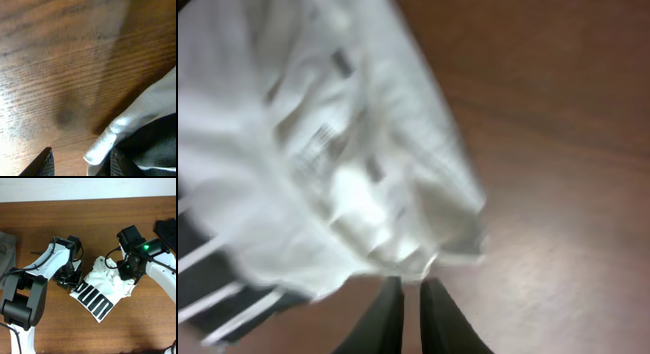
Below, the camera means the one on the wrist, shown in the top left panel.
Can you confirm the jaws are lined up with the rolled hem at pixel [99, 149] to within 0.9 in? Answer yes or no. yes
